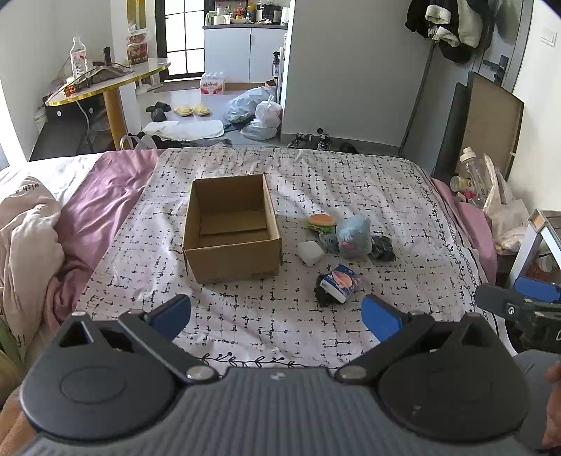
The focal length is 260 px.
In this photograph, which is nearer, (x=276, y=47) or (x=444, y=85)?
(x=444, y=85)

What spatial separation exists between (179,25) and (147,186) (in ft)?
9.56

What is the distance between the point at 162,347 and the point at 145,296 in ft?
1.32

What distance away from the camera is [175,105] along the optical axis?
2.14 meters

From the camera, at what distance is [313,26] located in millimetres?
1138

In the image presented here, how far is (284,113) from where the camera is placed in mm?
1588

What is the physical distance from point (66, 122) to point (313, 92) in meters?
1.50

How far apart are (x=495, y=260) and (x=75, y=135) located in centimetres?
181.4

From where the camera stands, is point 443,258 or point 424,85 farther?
point 424,85

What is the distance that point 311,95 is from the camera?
1.49 meters

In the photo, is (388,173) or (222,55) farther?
(222,55)

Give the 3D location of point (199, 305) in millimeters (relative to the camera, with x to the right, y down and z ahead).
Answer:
(-130, 120, 415)

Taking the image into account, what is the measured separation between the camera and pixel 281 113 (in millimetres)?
1625

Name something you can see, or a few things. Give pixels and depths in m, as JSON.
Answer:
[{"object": "blue plush", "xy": [354, 235], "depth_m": 0.448}, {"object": "open cardboard box", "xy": [231, 228], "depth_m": 0.542}, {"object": "toy burger", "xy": [321, 221], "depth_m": 0.548}, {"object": "tissue pack", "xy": [340, 282], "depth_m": 0.420}, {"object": "white block", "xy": [310, 253], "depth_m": 0.481}, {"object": "patterned bedspread", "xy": [351, 182], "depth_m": 0.702}]

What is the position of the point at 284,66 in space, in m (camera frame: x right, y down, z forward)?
(0.050, -1.132, 1.500)

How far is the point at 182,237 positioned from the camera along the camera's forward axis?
0.51 metres

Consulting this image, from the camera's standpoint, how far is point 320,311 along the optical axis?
1.403ft

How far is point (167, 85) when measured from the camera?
265.3cm
